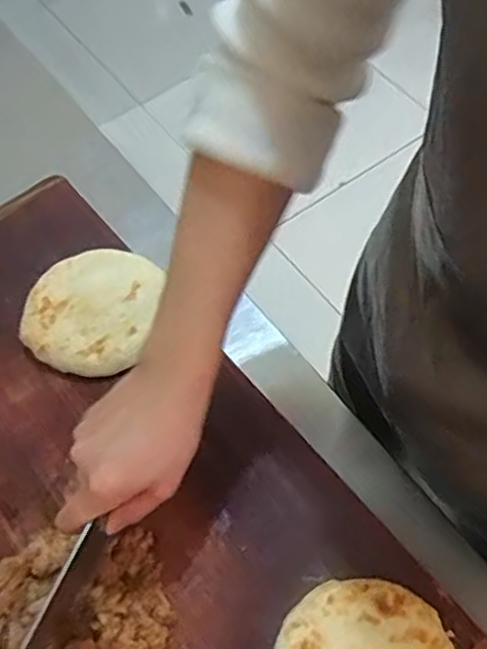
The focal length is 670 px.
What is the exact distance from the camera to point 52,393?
22.61 inches

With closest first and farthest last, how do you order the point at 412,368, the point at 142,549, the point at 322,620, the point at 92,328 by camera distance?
the point at 412,368
the point at 322,620
the point at 142,549
the point at 92,328

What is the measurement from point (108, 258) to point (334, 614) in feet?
1.188

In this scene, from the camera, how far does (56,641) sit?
449 millimetres

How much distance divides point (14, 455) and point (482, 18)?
0.466m

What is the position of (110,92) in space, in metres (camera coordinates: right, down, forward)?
(-0.398, -0.694, 2.110)

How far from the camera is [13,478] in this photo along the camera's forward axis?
0.539 meters

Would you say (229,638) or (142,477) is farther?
(229,638)

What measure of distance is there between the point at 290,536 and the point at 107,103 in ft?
6.060

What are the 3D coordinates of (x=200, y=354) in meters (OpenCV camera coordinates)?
(-0.027, 0.019, 0.424)

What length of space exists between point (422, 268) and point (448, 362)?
51 millimetres

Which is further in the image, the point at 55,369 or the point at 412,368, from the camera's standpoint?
the point at 55,369

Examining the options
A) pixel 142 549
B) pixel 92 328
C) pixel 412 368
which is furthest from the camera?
pixel 92 328

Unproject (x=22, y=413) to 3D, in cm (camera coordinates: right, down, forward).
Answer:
(-18.6, 7.5, 57.0)

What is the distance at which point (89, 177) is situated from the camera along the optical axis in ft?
2.378

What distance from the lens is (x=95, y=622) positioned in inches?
18.07

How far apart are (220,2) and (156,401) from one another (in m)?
2.196

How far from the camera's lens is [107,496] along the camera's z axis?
406mm

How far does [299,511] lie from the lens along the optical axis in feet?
1.649

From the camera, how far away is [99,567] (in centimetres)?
47.5

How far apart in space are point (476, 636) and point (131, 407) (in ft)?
0.940

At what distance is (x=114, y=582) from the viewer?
47.4cm

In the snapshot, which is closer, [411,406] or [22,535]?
[411,406]
